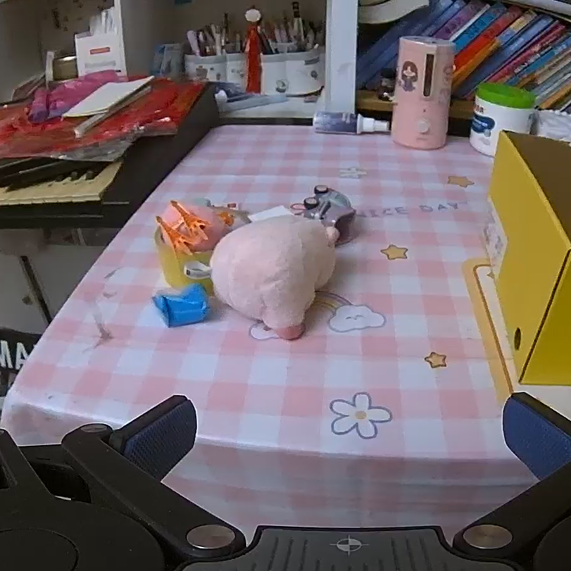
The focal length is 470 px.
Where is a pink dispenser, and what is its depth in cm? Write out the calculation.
Pixel: (421, 91)
Opposite edges: (395, 91), (450, 96)
Size in the image = sqrt((450 - 395)^2 + (96 - 91)^2) = 55 px
True size ≈ 7.8 cm
Distance = focal length * true size / size in the image = 470 * 7.8 / 55 = 66.7 cm
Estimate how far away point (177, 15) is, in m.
0.872
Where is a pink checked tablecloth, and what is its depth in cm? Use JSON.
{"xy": [248, 371], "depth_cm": 32.3}
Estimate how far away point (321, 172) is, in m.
0.591
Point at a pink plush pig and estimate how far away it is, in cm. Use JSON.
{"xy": [280, 271], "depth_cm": 32.1}
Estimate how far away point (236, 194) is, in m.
0.538
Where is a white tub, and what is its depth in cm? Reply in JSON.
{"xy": [502, 118], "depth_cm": 62.7}
